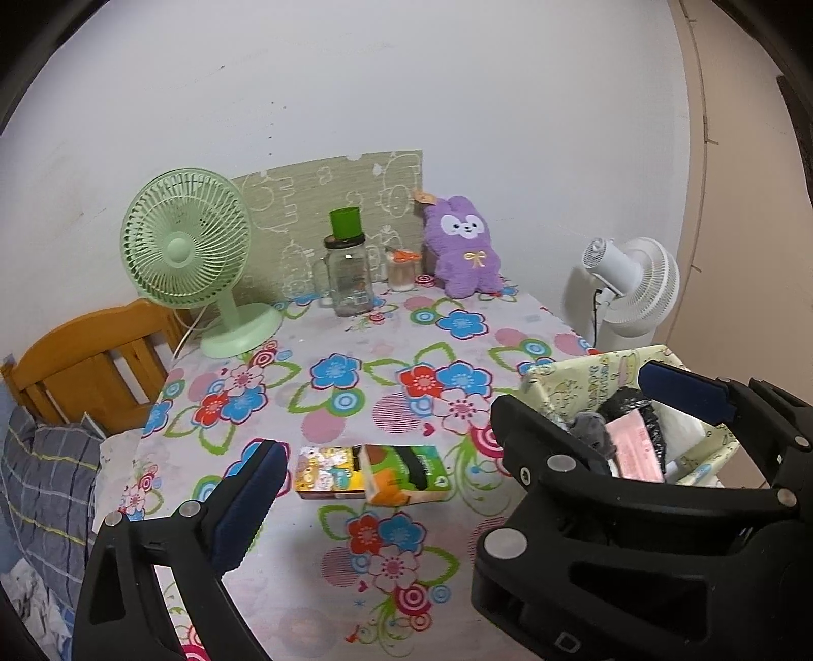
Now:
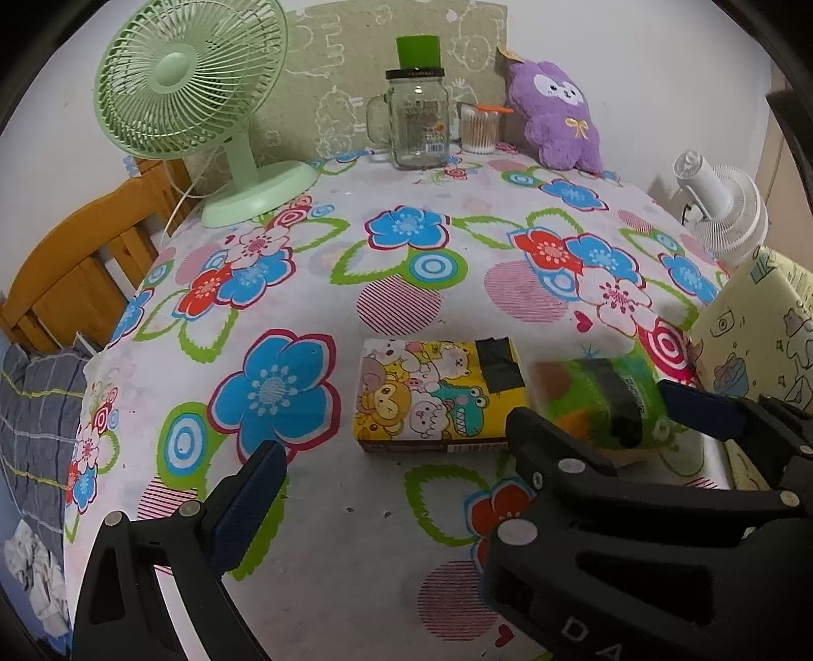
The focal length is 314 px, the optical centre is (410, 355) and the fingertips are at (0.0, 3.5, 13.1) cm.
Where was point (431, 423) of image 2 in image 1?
[326, 483]
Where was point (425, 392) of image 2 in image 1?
[325, 470]
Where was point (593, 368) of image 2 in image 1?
[401, 450]
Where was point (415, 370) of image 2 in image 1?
[322, 461]
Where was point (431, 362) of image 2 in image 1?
[330, 457]
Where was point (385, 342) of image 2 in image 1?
[309, 448]
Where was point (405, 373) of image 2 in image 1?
[318, 462]
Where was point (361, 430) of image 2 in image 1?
[297, 486]
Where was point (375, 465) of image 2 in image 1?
[305, 504]
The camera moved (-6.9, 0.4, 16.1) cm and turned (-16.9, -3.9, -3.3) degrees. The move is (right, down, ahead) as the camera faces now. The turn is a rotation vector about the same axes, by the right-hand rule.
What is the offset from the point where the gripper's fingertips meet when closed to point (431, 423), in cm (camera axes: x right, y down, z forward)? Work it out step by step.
Same point in image 1: (326, 483)
Lens distortion: too large to triangulate
Estimated depth ≈ 12.3 cm
Right of the camera = (x - centre x) · depth / focal length = (431 - 410) · 12.3 / 314 = 0.8 cm
Down from the camera = (y - centre y) · depth / focal length = (423 - 355) · 12.3 / 314 = 2.7 cm
From the fingertips = (right, down, depth) - fingertips = (0.8, 2.7, 12.3) - (0.0, 3.5, 13.1) = (0.8, -0.8, -0.8) cm
Is that point where the fingertips would close? yes
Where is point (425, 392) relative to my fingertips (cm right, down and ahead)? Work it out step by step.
Same point in image 1: (325, 470)
Lens distortion: too large to triangulate
Estimated depth ≈ 13.0 cm
Right of the camera = (x - centre x) · depth / focal length = (425 - 410) · 13.0 / 314 = 0.6 cm
Down from the camera = (y - centre y) · depth / focal length = (392 - 355) · 13.0 / 314 = 1.5 cm
From the fingertips = (right, down, depth) - fingertips = (0.6, 1.5, 13.0) - (0.0, 3.5, 13.1) = (0.6, -2.0, -0.1) cm
Is that point where the fingertips would close? no
